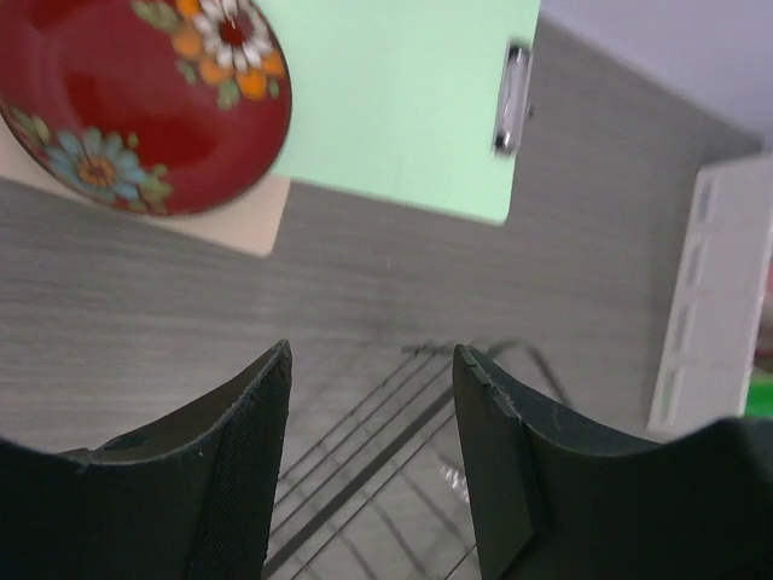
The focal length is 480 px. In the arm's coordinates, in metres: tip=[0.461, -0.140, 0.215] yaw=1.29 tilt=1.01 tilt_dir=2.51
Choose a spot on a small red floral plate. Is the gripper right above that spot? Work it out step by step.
Small red floral plate: at (151, 103)
Where the gripper would land: (240, 331)
Offset right in the image ~ -0.059 m
Offset up in the image ~ 0.137 m
Image right, in the arm's axes = (cos(yaw), sin(yaw)) = (cos(1.29), sin(1.29)) = (0.277, 0.961)
Image up, in the arm's axes = (-sin(yaw), cos(yaw)) = (-0.961, 0.277)
Move = offset right * image right + offset up * image up = -0.059 * (0.277, 0.961) + 0.137 * (-0.961, 0.277) = (-0.148, -0.019) m
New position = tip + move = (0.461, -0.140) + (-0.148, -0.019) = (0.313, -0.159) m
Length of the move = sqrt((-0.148)**2 + (-0.019)**2) = 0.149 m
Lined up (within 0.02 m)? 0.149 >= 0.02, so no
